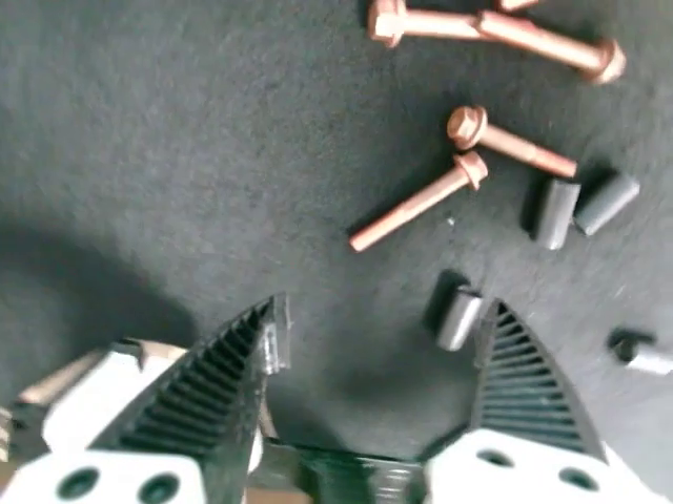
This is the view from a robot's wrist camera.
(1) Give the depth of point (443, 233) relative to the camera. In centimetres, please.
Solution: 24.0
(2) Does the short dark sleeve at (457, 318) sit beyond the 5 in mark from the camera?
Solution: yes
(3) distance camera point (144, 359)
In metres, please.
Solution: 0.252
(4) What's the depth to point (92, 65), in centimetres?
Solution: 20.5
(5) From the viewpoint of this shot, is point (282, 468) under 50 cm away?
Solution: yes
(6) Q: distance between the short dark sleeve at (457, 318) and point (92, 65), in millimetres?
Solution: 211
